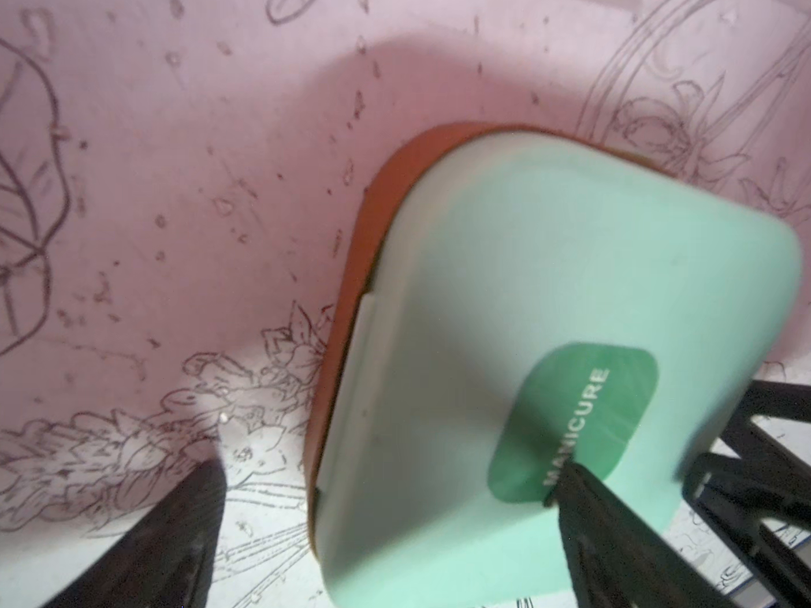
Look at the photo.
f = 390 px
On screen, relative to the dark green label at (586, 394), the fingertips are lower.
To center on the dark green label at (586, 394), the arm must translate right.
